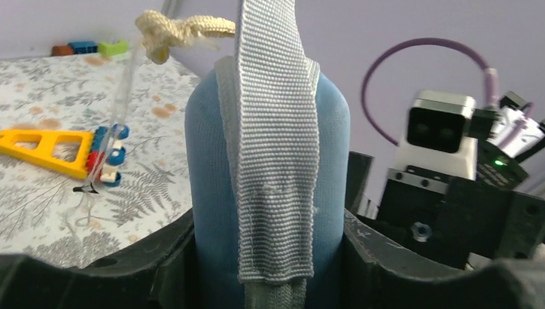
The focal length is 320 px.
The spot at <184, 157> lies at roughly 658 mm from the camera.
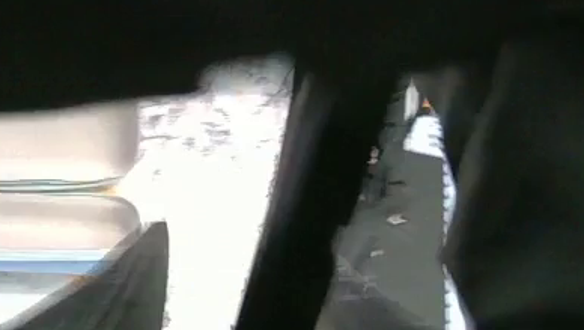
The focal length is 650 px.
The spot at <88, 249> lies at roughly 408 mm from the camera.
